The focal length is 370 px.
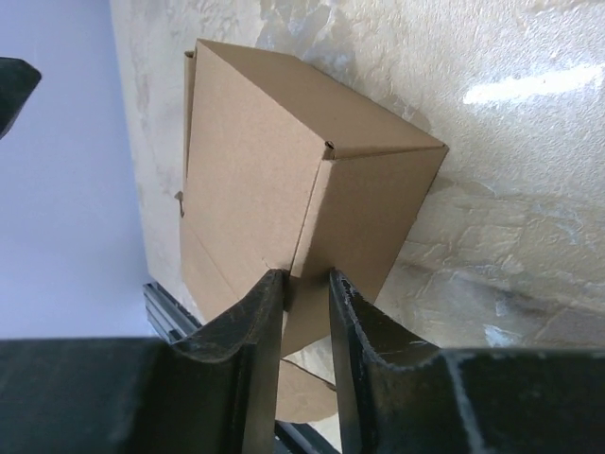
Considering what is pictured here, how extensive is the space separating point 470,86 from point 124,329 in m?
0.754

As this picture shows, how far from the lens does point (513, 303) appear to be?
5.25 inches

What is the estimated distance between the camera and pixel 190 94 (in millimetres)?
188

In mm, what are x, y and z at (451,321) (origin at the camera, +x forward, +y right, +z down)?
(157, 60, 37)

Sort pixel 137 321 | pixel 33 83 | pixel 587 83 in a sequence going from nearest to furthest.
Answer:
pixel 587 83, pixel 33 83, pixel 137 321

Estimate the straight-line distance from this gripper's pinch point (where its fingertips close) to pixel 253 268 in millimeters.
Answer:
29

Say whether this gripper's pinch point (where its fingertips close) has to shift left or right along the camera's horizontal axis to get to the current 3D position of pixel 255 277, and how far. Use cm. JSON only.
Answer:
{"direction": "left", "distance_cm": 2.3}

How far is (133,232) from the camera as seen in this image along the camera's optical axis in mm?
691

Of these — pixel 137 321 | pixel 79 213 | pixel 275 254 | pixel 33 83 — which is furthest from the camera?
pixel 137 321

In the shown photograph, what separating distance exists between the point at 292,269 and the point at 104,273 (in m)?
0.656

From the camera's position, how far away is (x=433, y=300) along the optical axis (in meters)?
0.163

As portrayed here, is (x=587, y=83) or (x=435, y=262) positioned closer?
(x=587, y=83)

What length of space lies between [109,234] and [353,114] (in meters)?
0.652

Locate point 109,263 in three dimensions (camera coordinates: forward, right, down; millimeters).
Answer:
(679, -369, 56)

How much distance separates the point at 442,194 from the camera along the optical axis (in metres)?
0.150

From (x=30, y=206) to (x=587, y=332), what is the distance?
735 mm

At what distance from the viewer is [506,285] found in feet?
0.442

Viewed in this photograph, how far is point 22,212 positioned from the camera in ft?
1.961

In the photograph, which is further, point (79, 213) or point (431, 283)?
point (79, 213)

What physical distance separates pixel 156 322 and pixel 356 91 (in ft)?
2.060

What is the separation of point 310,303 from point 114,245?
0.636 meters

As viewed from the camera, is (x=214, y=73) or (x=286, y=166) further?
(x=214, y=73)

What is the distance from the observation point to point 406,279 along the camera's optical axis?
0.570 ft

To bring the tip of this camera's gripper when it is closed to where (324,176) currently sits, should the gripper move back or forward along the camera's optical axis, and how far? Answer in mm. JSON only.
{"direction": "back", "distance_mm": 35}

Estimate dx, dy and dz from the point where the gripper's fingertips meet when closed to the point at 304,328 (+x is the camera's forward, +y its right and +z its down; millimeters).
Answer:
(14, -1, 24)

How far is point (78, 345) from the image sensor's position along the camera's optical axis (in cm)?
3.4

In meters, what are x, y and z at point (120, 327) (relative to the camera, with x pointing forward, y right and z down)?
(0.709, -0.364, 0.182)
